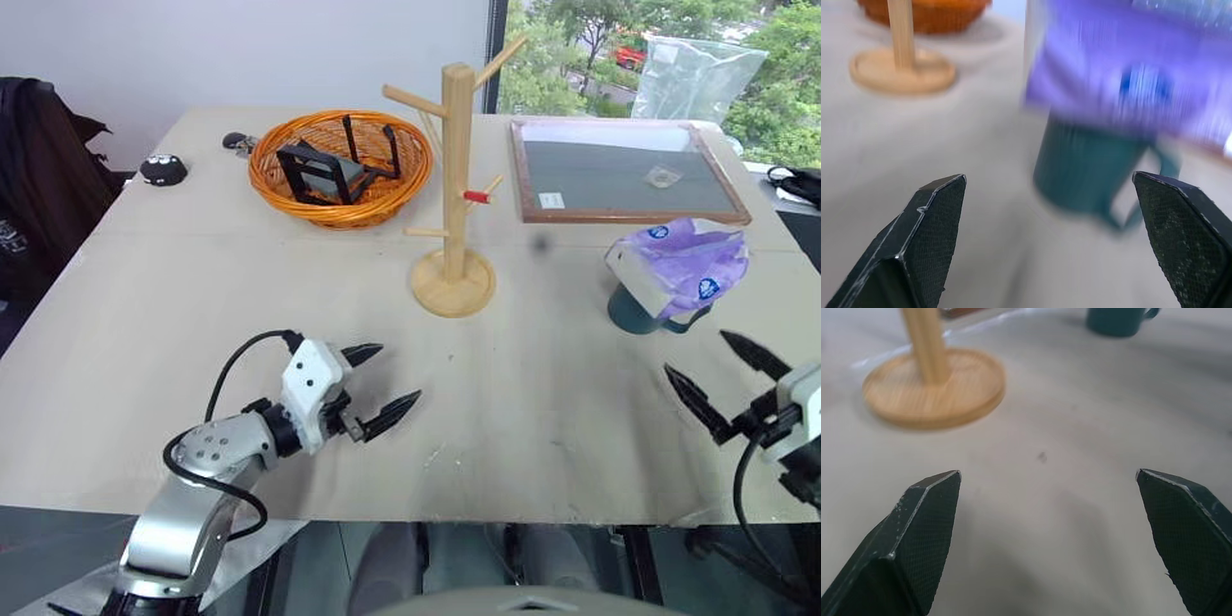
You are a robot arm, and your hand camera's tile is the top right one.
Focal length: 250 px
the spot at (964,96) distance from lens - 30.7 cm
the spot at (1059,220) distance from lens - 18.6 cm
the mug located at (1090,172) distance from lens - 17.1 cm
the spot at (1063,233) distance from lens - 17.7 cm
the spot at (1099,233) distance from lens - 18.0 cm
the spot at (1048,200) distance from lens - 20.0 cm
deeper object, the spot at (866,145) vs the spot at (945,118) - the spot at (945,118)
